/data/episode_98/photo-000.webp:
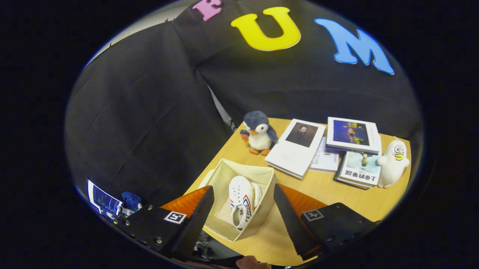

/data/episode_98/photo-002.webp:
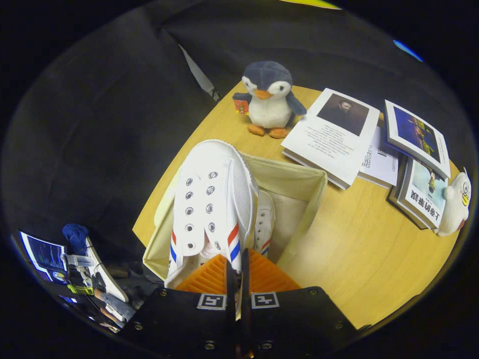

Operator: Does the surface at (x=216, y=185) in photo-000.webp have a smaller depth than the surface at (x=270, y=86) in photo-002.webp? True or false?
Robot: false
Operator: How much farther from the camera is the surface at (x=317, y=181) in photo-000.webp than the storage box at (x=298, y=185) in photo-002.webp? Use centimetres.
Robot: 11.8 cm
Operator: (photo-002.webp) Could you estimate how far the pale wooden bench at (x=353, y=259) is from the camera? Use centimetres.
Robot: 24.6 cm
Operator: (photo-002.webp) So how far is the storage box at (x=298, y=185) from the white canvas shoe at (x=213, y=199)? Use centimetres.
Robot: 16.8 cm
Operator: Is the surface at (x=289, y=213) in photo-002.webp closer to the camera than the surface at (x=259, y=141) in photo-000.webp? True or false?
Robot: true
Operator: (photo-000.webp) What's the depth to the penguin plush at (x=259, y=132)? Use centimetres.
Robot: 46.6 cm
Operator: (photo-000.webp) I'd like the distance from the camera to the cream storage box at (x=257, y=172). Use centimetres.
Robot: 35.6 cm
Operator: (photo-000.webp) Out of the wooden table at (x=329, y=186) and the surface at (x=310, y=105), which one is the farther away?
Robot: the surface at (x=310, y=105)
